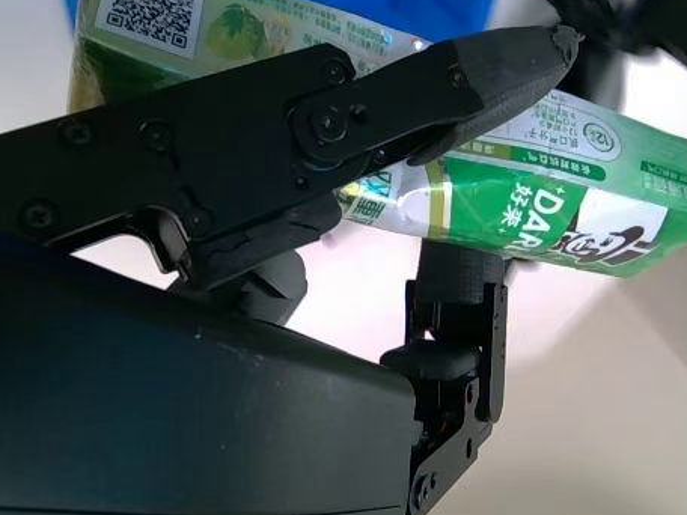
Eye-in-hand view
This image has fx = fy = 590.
[request] Give the range difference of pixel (579, 360) relative to pixel (9, 106). Use a full sentence.
[reply] Compared with pixel (9, 106), pixel (579, 360) is farther from the lens by 76.0 centimeters.
[request] Estimate how far from the lens pixel (668, 89) is. Tell me briefly.
[reply] The distance from the camera to pixel (668, 89) is 53.4 centimeters.
[request] Depth to pixel (561, 476), please. Tell me briefly.
[reply] The photo places pixel (561, 476) at a depth of 84.7 centimeters.
